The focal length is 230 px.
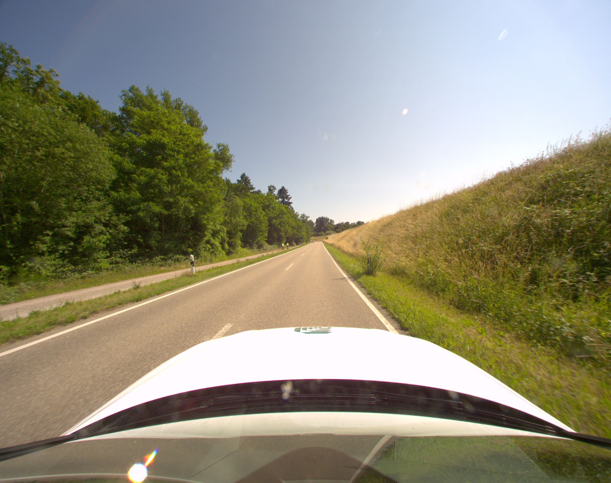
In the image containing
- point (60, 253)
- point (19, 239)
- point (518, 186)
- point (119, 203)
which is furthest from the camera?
point (119, 203)

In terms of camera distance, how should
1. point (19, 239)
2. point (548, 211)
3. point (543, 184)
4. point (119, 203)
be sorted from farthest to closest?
point (119, 203) → point (19, 239) → point (543, 184) → point (548, 211)

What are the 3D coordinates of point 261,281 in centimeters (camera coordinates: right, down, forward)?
(-190, 158, 890)

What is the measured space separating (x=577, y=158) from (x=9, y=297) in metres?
19.1

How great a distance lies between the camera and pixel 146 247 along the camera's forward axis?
1751 centimetres

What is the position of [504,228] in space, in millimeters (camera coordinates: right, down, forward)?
(5923, -342, 6942)

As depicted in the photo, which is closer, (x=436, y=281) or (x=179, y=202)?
(x=436, y=281)

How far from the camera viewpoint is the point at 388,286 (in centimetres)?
686

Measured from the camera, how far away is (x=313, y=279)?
9.21 m

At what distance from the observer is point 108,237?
11813mm

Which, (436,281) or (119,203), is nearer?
(436,281)

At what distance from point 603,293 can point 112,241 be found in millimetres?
18954

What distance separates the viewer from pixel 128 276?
13.0 m

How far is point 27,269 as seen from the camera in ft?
31.1

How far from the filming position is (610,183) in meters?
5.54

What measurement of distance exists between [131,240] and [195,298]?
12847 mm

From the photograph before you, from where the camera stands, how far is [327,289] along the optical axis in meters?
7.24

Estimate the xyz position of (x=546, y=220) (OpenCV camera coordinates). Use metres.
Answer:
(6.03, -0.49, 5.83)

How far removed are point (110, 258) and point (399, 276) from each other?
1592 centimetres

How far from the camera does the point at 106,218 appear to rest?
42.0 feet

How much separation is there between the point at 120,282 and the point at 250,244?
31.8 metres

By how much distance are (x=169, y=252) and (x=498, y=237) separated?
64.9 feet

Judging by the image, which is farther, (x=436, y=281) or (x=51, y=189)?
(x=51, y=189)
